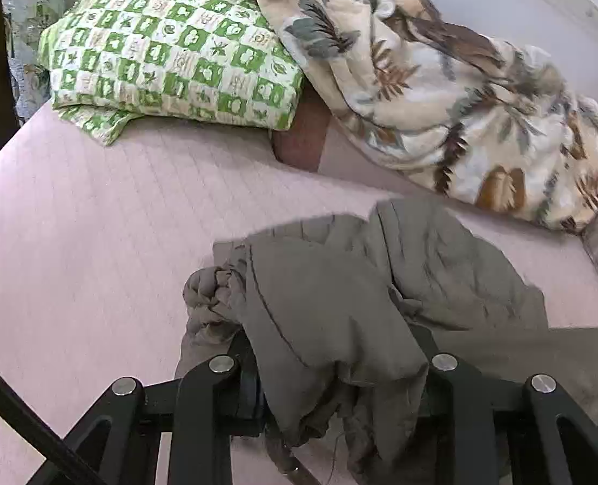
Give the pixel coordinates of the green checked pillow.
168,52
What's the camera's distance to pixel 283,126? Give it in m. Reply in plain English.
0.500 m or so.
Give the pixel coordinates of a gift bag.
I can't find the gift bag in this picture.
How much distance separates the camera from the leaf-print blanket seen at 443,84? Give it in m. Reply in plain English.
I'd estimate 0.545 m.
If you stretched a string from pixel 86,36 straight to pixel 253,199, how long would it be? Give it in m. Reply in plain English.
They're about 0.437 m apart.
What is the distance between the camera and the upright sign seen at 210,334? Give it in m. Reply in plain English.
I can't find the upright sign in this picture.
